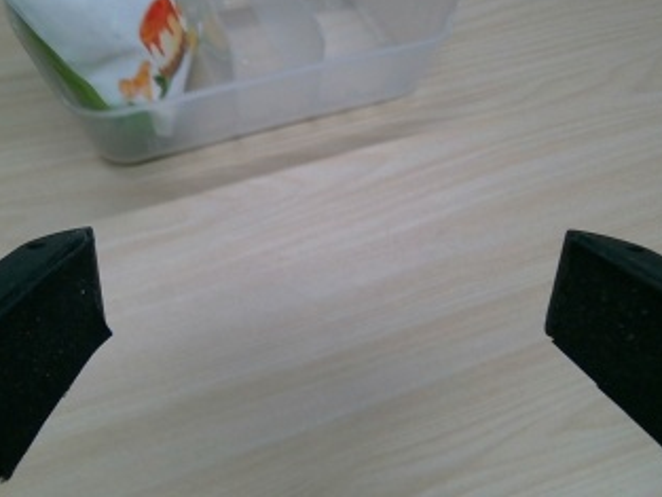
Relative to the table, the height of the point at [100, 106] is 5 centimetres.
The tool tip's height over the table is 12 centimetres.
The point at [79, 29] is 8 centimetres above the table.
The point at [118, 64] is 6 centimetres above the table.
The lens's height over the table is 22 centimetres.
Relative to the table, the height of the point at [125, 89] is 5 centimetres.
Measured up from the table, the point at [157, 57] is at 6 centimetres.
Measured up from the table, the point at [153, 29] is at 7 centimetres.
